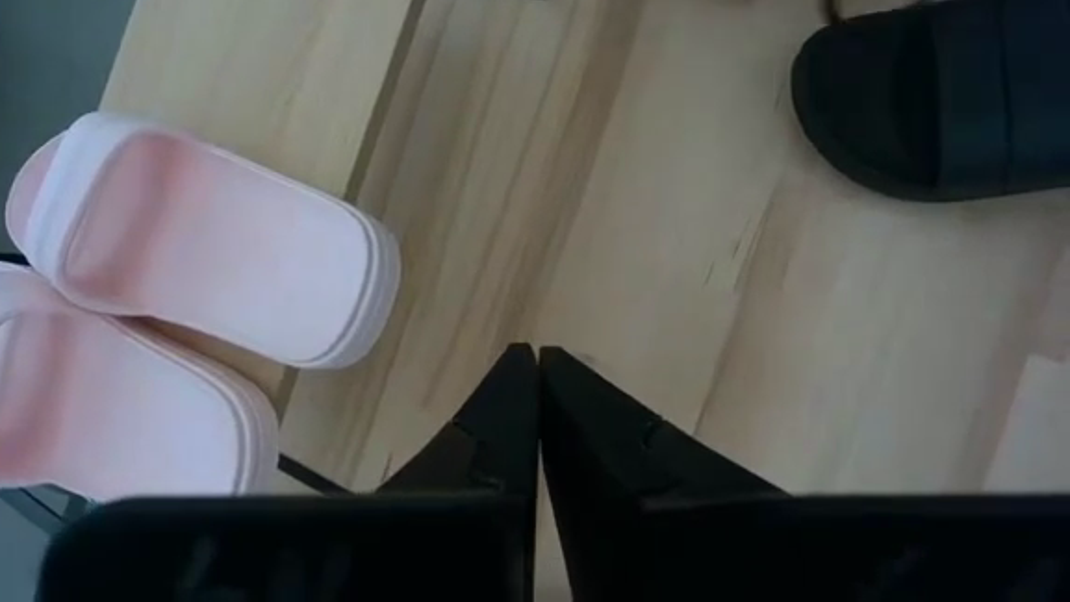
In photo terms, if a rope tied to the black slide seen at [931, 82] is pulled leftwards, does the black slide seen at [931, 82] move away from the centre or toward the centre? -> toward the centre
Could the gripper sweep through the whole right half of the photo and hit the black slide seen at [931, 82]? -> yes
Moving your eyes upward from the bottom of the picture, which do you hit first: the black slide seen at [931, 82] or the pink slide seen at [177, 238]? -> the pink slide
